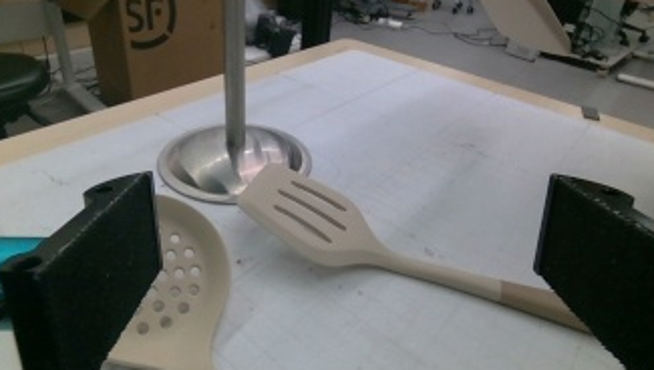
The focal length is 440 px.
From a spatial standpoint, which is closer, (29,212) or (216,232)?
(216,232)

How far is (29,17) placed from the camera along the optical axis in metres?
1.68

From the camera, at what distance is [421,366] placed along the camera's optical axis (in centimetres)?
26.3

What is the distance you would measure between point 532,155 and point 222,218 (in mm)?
352

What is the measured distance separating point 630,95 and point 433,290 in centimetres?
289.7

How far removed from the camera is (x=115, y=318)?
74mm

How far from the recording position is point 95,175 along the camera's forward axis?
0.39m

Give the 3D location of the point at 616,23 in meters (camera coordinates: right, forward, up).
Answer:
(1.907, 2.926, 1.071)

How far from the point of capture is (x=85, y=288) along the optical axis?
65 millimetres

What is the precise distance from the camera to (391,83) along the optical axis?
642 mm

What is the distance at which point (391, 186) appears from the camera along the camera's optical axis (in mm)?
419

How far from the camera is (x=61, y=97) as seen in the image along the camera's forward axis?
184.8 cm

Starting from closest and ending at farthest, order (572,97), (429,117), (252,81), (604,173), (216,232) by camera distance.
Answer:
(216,232) < (604,173) < (429,117) < (252,81) < (572,97)

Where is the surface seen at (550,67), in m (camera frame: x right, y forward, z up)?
(1.450, 2.883, 0.768)

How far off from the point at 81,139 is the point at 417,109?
1.310ft

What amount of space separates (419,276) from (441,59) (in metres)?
2.75

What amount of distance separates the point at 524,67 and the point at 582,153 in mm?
2618

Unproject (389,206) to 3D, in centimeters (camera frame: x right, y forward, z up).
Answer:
(5.5, 39.3, -1.8)

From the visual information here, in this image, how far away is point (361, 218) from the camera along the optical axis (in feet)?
1.12

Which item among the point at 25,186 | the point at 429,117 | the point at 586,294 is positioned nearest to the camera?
the point at 586,294

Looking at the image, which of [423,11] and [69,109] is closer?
[69,109]

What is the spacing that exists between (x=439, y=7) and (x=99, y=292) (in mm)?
4319

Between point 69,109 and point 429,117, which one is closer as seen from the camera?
point 429,117
